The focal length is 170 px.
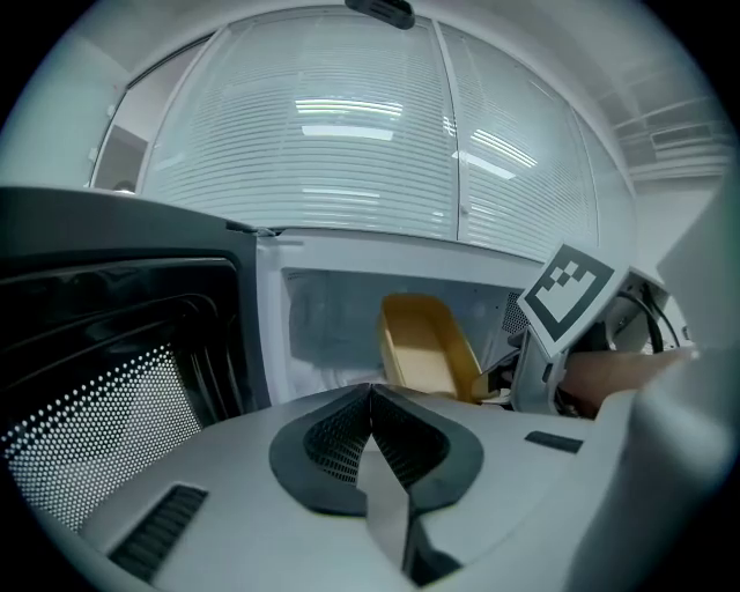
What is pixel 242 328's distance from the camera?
0.320ft

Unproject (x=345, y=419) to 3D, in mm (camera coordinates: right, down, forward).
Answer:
(-12, 63, 78)

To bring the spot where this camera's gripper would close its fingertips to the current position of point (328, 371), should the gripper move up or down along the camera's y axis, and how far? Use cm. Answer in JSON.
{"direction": "down", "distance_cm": 7.2}

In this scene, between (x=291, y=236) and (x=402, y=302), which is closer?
(x=291, y=236)

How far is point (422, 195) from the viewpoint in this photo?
1.392ft

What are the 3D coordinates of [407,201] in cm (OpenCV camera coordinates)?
(10.2, -25.4, 42.5)

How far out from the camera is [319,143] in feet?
1.24

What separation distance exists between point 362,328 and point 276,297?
11.59 inches

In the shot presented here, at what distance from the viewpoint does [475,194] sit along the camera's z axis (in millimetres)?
418

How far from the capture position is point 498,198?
427 millimetres

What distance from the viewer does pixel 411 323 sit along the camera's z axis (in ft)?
0.79

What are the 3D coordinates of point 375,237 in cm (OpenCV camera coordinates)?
(0.4, -4.3, 12.3)

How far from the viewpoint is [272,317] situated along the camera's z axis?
0.13 meters

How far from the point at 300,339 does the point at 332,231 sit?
224mm

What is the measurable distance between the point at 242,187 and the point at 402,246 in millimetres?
528

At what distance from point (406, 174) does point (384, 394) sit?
51.3 cm

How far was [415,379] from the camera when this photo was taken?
18.5 cm

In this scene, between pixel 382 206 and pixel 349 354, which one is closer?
pixel 349 354

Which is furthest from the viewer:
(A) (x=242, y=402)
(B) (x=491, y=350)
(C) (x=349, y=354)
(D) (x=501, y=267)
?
(C) (x=349, y=354)

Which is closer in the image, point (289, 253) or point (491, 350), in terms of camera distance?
point (289, 253)

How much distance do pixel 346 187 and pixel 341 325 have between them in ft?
1.15

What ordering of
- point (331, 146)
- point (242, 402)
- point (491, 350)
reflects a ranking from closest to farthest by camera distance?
point (242, 402)
point (491, 350)
point (331, 146)

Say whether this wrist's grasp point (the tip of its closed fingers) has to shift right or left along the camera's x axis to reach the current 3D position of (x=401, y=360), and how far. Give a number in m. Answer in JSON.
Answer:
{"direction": "right", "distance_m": 0.031}

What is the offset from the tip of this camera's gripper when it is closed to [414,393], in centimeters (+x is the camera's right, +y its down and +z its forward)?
(1.8, 0.3, -1.9)

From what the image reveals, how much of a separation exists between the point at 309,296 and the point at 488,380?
320 millimetres

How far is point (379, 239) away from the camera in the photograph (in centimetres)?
12.3

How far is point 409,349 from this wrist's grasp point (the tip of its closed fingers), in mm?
112
